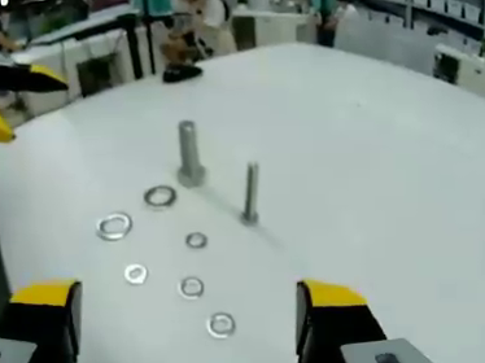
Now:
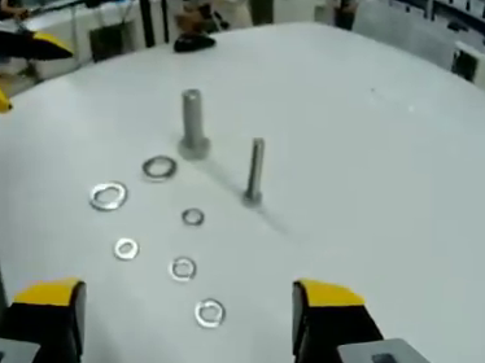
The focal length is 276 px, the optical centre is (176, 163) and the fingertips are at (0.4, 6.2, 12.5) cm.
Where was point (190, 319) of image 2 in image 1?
[202, 332]
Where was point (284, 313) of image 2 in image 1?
[288, 318]
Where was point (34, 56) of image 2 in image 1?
[32, 89]
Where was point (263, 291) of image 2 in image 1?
[268, 302]
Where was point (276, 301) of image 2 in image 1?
[280, 310]
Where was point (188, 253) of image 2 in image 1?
[195, 273]
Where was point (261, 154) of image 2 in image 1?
[256, 177]
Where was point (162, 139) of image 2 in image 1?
[161, 169]
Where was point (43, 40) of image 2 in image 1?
[40, 74]
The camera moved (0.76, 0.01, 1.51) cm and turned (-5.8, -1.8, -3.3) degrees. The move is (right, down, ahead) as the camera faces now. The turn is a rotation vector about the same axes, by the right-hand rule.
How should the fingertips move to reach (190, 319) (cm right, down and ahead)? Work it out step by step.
Same point in image 1: (202, 332)
Lens distortion: too large to triangulate
Estimated depth ≈ 14.8 cm
Right of the camera ≈ 0.8 cm
Down from the camera ≈ 9.5 cm
From the fingertips = (right, down, depth) − fingertips = (0.8, 9.5, 14.8) − (0.4, 6.2, 12.5) = (0.4, 3.3, 2.3) cm
Between the fingers? no
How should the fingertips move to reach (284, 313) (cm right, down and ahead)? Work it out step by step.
Same point in image 1: (288, 318)
Lens distortion: too large to triangulate
Estimated depth ≈ 14.3 cm
Right of the camera ≈ 6.7 cm
Down from the camera ≈ 9.2 cm
From the fingertips = (right, down, depth) − fingertips = (6.7, 9.2, 14.3) − (0.4, 6.2, 12.5) = (6.3, 3.0, 1.8) cm
Between the fingers? no
